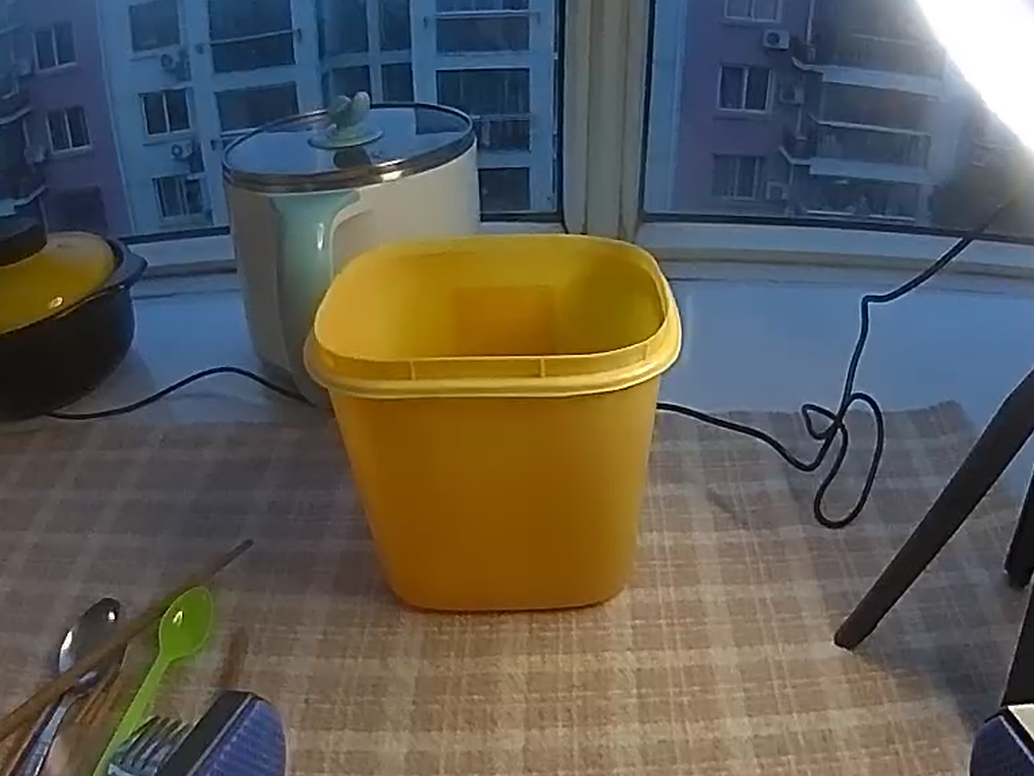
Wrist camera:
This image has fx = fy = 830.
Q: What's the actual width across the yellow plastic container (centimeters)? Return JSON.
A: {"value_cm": 12.0}
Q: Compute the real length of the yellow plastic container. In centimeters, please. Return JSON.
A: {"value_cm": 17.2}
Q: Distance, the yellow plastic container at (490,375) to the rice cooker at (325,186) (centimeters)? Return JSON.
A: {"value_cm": 22.4}
